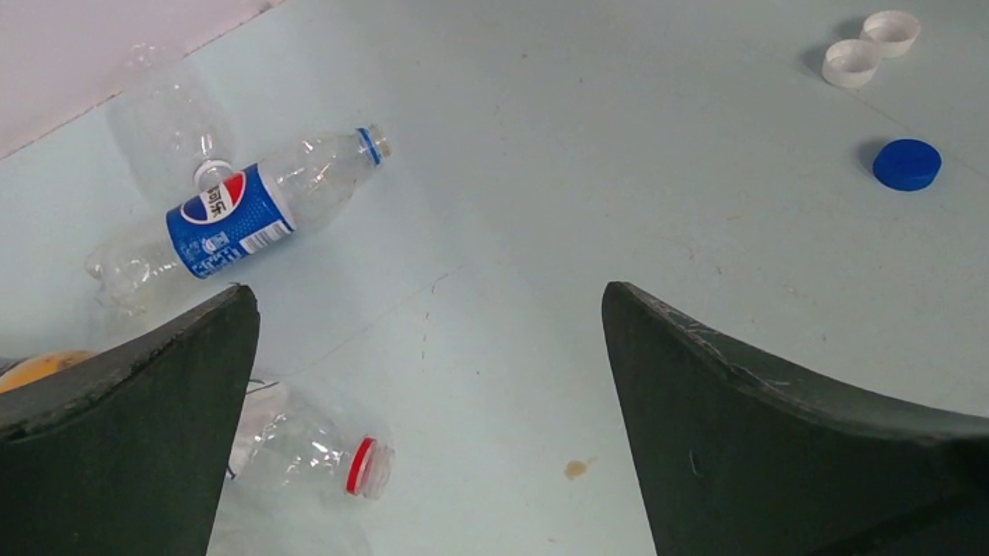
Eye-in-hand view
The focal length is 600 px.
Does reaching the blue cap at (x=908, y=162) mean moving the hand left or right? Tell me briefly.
For the blue cap at (x=908, y=162), it's right.
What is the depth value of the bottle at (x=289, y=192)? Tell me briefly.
The depth is 42.5 cm.
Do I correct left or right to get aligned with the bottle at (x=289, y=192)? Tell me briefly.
left
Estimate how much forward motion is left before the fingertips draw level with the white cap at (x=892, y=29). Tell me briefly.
It's 26.9 cm.
